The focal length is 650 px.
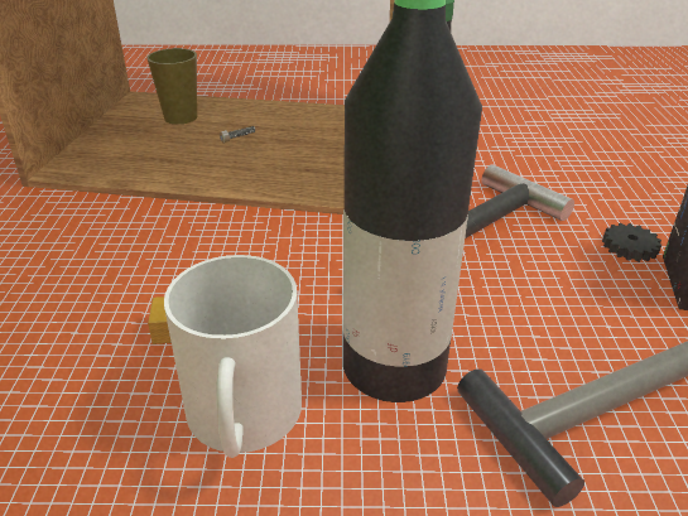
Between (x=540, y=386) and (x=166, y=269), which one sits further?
(x=166, y=269)

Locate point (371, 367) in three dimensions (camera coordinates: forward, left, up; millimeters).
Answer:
(501, -21, -84)

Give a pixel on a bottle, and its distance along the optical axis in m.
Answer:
(407,196), 0.405 m

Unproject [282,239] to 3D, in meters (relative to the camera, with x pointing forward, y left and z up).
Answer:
(0.700, 0.067, 0.021)

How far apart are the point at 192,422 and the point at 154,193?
1.208ft

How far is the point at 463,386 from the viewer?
1.653 feet

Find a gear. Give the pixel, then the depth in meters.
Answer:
(631, 242), 0.679 meters

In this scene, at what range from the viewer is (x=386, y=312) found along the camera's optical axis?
46.3 centimetres

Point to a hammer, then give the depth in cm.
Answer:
(600, 399), 49.0 cm

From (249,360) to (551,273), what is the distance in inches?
14.12

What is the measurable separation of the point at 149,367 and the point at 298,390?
0.141 metres

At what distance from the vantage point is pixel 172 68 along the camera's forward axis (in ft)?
2.833

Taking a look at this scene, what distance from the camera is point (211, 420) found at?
0.459m

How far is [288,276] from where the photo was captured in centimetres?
46.1

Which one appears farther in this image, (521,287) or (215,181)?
(215,181)

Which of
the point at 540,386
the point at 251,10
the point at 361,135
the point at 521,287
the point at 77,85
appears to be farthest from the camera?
the point at 251,10

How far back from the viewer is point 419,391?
0.513 metres

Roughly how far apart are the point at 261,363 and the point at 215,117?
1.949 feet

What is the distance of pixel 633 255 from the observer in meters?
0.672

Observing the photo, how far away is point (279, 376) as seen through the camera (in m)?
0.450
